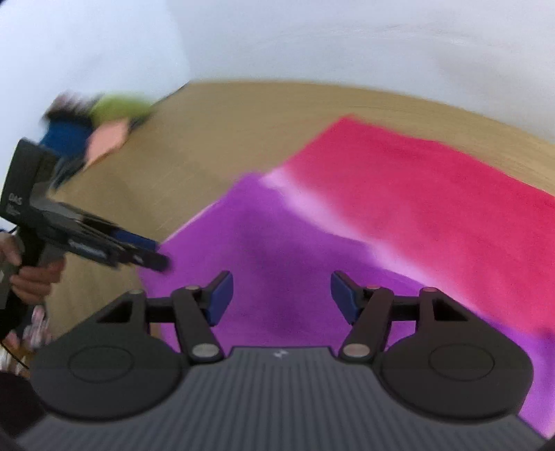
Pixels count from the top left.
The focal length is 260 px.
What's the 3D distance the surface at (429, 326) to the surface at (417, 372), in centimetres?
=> approx. 2 centimeters
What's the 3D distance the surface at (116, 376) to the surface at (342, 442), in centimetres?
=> approx. 5 centimeters
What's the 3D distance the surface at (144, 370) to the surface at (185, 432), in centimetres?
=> approx. 2 centimeters
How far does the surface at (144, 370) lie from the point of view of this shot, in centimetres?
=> approx. 5 centimeters
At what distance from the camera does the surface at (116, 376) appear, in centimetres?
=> approx. 5 centimeters
